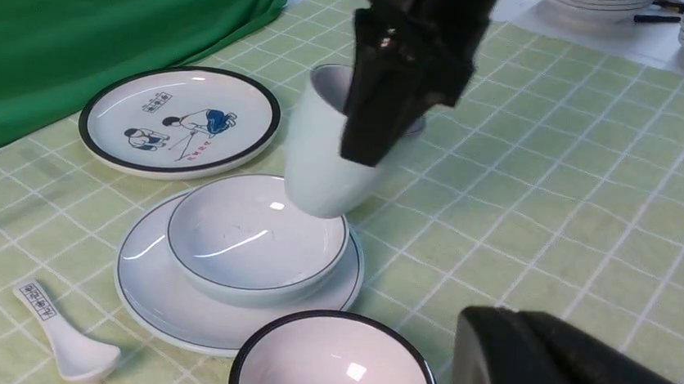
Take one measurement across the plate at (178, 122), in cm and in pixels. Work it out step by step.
True size ≈ 18.7 cm
Opposite edges: (80, 135), (280, 112)
Apparent size = √((280 − 80)² + (135 − 112)²) = 201 px
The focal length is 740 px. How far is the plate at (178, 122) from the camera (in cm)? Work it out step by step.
Distance = focal length × true size / apparent size = 740 × 18.7 / 201 = 68.8 cm
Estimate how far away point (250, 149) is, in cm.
64.9
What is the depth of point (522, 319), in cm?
10.9
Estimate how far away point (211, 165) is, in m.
0.632
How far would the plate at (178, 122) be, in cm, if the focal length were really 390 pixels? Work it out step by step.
Distance = focal length × true size / apparent size = 390 × 18.7 / 201 = 36.3 cm
